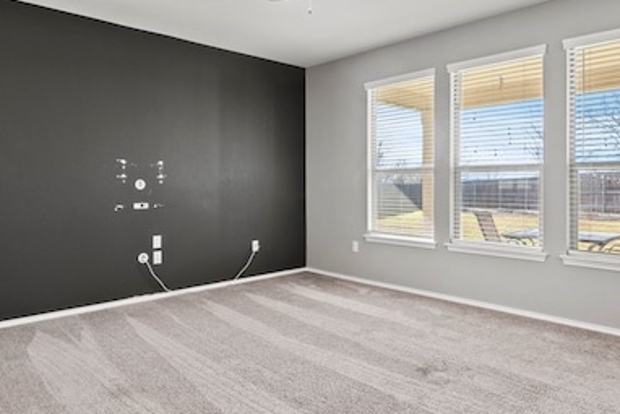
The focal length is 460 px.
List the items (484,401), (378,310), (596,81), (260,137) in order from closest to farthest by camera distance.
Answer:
(484,401)
(596,81)
(378,310)
(260,137)

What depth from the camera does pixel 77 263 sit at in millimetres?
4139

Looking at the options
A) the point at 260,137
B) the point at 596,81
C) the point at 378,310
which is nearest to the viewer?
the point at 596,81

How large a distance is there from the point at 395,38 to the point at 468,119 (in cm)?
118

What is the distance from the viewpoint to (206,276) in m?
5.06

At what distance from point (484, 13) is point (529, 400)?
3.17m

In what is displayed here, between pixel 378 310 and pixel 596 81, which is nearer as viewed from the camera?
pixel 596 81

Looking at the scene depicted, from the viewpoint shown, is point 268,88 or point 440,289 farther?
point 268,88

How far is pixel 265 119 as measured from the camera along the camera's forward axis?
5.55 m

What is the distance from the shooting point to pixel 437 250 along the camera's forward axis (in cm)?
457

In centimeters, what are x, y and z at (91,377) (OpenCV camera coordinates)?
(-131, 101, 281)

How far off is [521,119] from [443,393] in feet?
8.34

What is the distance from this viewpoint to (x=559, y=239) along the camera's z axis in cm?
376

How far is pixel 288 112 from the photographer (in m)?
5.78

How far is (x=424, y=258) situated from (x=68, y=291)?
132 inches

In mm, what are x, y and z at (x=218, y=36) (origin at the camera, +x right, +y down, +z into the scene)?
(-954, -1785, 4663)

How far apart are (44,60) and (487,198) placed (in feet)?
13.6

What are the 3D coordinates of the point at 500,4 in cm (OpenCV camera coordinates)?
(162, -173, 377)

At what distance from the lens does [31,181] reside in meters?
3.87

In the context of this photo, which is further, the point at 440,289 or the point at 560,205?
the point at 440,289

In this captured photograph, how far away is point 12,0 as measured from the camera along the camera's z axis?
12.2ft

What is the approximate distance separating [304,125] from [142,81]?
219cm

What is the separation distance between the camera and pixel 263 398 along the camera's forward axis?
254cm
